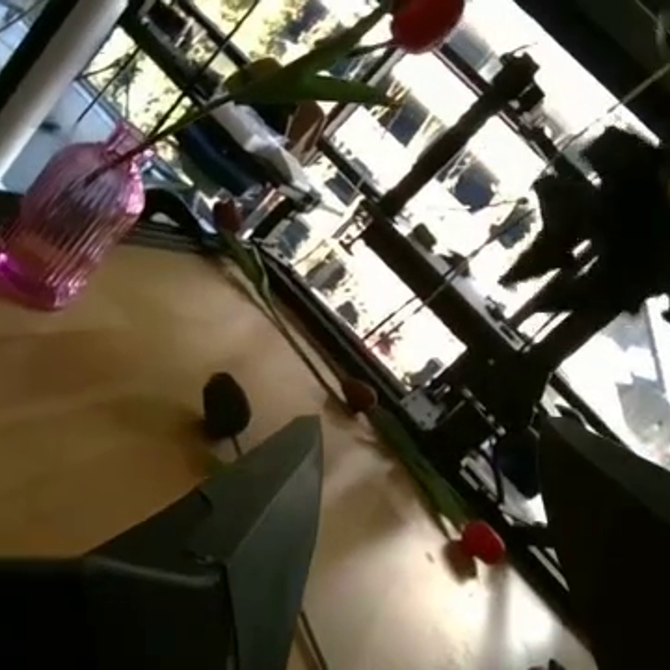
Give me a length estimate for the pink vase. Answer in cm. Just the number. 12.7
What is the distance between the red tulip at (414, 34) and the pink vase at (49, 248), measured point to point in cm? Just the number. 25.7
